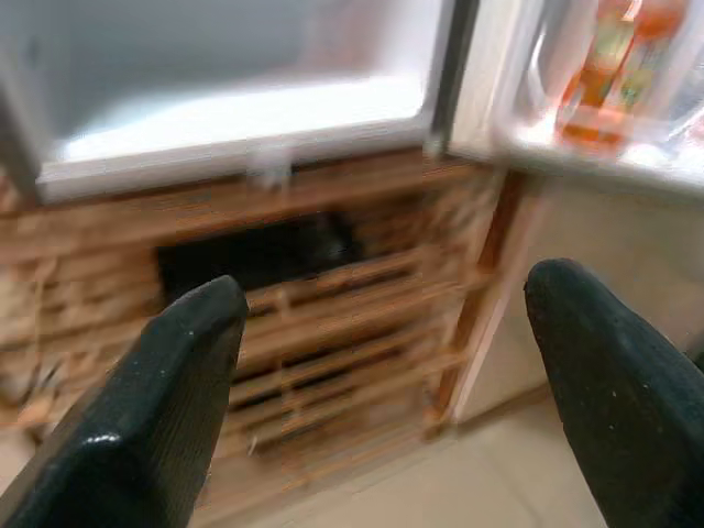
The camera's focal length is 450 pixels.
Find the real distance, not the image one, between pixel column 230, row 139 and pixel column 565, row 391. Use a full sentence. The segment joining pixel column 230, row 139 and pixel column 565, row 391 has a length of 0.375 metres.
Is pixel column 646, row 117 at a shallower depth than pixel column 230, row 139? yes
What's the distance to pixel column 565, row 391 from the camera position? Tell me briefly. The depth of pixel column 565, row 391 is 0.083 metres.
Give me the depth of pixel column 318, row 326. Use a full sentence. The estimated depth of pixel column 318, row 326 from the camera is 0.519 metres.
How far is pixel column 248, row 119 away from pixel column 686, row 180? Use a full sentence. The distance separating pixel column 248, row 119 and pixel column 686, row 180 is roughly 0.368 metres.
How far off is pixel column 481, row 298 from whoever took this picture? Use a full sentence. The picture puts pixel column 481, row 298 at a depth of 0.658 metres.
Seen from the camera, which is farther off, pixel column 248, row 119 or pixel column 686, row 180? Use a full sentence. Comparing how far pixel column 248, row 119 and pixel column 686, row 180 are from the camera, the farther is pixel column 248, row 119.
